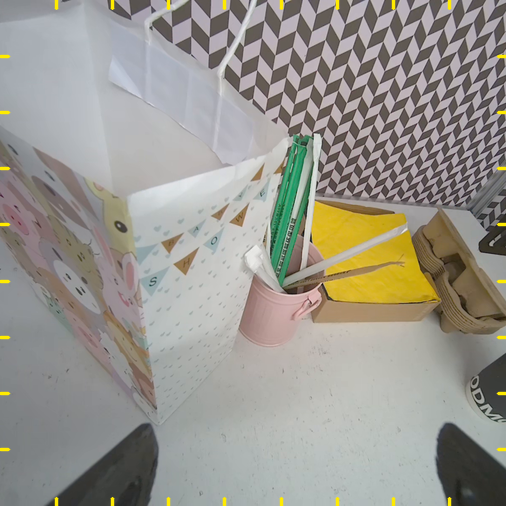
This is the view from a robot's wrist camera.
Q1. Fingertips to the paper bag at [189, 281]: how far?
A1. About 11.3 centimetres

